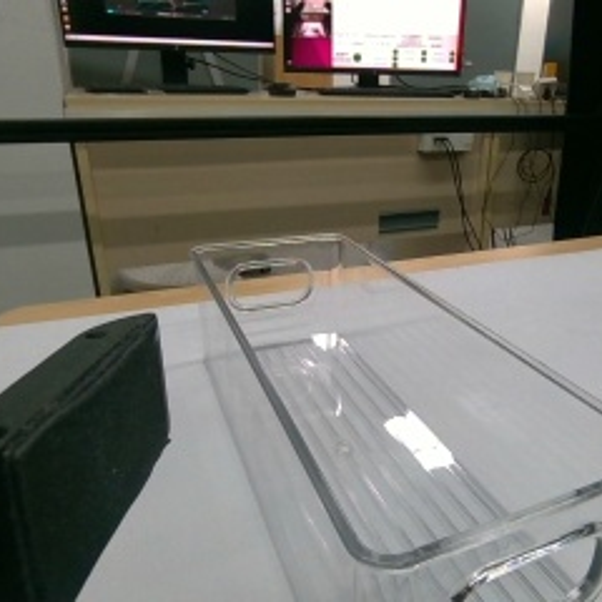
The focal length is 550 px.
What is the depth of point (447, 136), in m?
1.642
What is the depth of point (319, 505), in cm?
13.8
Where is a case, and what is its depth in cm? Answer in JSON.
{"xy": [452, 480], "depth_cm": 25.0}
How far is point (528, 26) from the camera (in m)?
2.773
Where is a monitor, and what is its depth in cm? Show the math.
Pixel: (367, 38)
Endpoints: (284, 43), (462, 43)
Size in pixels = 462 − 284 = 178 px
Actual size ≈ 60.6 cm
Depth = focal length × actual size ÷ size in pixels = 550 × 60.6 ÷ 178 = 187.2 cm
